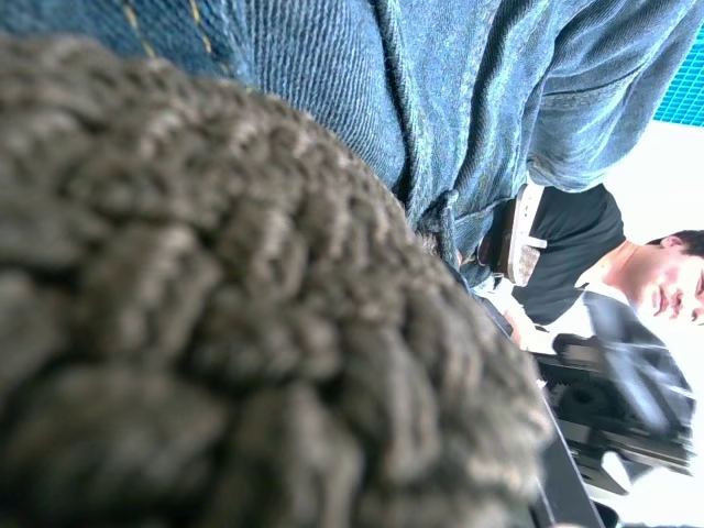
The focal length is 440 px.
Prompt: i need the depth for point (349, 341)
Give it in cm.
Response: Point (349, 341) sits about 6.3 cm away.

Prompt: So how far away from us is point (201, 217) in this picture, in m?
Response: Its depth is about 0.062 m.

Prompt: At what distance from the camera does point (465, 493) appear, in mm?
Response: Around 59 mm.

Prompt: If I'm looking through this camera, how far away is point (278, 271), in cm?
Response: Roughly 6.3 cm.

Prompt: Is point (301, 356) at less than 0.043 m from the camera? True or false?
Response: false

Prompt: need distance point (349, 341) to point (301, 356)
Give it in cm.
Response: 0.8 cm

